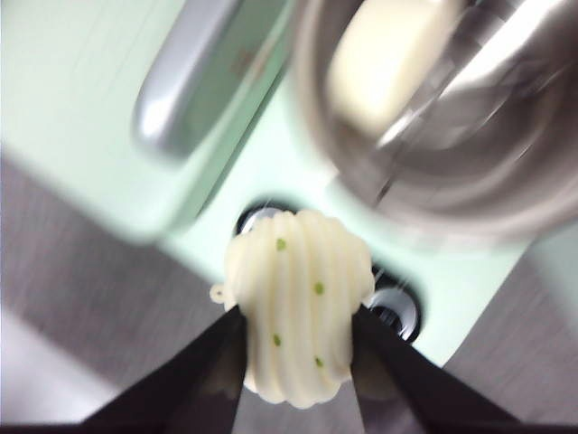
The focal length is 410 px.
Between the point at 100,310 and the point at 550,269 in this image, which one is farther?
the point at 100,310

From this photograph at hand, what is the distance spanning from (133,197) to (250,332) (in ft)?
0.520

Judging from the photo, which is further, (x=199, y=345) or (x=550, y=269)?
(x=550, y=269)

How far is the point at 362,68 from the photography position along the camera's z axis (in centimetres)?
18.1

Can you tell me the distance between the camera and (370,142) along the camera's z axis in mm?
200

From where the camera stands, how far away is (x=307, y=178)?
25.6 centimetres

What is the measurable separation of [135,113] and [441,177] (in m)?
0.153

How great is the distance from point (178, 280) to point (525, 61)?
0.916 ft

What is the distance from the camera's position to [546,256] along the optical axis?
0.952 feet

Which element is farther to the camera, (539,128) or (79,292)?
(79,292)

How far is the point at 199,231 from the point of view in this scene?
26.9cm

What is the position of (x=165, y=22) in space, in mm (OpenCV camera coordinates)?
(-72, -107, 226)

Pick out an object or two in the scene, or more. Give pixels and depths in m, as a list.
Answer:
- smooth bun [387, 60]: 0.179 m
- pleated bun [298, 306]: 0.109 m

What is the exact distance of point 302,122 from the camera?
0.556ft

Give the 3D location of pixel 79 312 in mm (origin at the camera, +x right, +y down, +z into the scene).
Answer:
(-183, 82, 347)

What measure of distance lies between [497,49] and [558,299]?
0.183m

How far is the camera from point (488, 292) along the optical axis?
24.5cm

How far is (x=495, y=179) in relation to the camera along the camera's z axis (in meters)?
0.191
